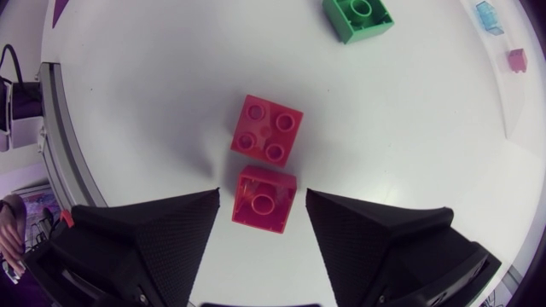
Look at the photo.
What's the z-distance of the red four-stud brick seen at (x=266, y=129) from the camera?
4.0 inches
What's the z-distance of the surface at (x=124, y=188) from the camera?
5.7 inches
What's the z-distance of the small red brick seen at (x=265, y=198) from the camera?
4.3 inches
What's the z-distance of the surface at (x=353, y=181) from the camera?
4.6 inches
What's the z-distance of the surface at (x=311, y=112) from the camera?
4.5 inches
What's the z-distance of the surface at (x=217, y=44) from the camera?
4.5 inches
